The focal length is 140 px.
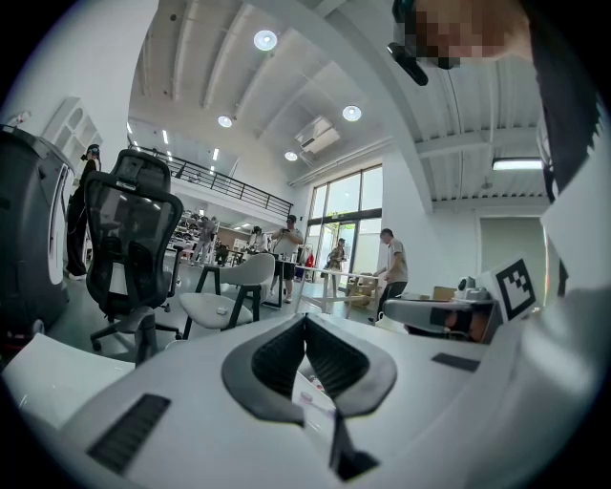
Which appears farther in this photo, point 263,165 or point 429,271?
point 263,165

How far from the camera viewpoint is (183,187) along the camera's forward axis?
385.7 cm

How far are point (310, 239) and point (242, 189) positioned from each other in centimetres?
338.4

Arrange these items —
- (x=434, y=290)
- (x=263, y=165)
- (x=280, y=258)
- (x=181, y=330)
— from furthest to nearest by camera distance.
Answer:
(x=263, y=165) > (x=434, y=290) > (x=280, y=258) > (x=181, y=330)

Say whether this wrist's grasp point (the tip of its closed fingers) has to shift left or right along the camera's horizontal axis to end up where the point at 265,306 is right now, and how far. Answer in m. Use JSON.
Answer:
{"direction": "left", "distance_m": 0.618}

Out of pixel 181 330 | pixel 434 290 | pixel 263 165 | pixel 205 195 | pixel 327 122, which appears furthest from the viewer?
pixel 263 165

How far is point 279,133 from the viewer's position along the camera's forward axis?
4.744 metres

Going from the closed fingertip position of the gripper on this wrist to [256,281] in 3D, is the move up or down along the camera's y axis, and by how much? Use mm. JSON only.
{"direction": "down", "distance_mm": 196}

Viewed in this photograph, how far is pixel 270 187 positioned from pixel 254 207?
1.279 meters

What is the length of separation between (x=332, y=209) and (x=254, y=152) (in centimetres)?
403.9

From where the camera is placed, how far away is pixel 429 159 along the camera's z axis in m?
1.612

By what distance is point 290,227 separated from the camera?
2.663 m

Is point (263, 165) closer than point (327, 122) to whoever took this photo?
No

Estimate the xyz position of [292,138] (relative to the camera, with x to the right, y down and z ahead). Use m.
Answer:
(-0.493, -4.188, 4.979)

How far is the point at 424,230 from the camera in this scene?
2780 millimetres

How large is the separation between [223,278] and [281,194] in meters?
6.111

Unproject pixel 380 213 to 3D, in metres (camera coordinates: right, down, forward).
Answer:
(2.235, -0.906, 3.935)

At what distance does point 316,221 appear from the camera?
5842 millimetres

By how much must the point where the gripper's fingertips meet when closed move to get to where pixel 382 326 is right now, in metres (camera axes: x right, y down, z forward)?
(0.479, 0.466, 0.662)

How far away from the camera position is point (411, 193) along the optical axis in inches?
121.19

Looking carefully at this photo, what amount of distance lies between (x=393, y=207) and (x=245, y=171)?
5470mm

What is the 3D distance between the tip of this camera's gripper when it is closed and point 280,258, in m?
1.792

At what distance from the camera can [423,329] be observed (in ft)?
0.368

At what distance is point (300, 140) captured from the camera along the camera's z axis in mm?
4473

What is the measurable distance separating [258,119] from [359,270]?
6.435m

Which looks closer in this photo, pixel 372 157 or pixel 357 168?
pixel 372 157

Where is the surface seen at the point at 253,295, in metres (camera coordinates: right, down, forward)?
(-0.260, 0.261, 0.680)
